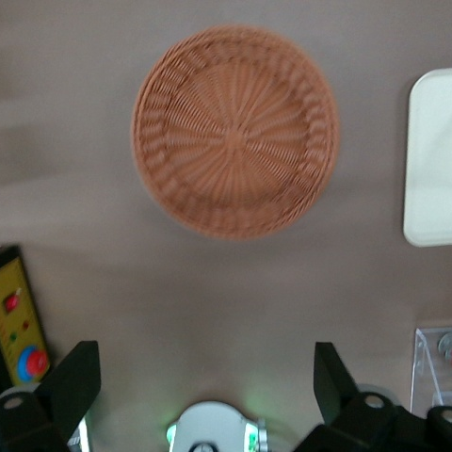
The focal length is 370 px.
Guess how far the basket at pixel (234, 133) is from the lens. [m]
0.554m.
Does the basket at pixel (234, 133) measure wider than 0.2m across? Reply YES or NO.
YES.
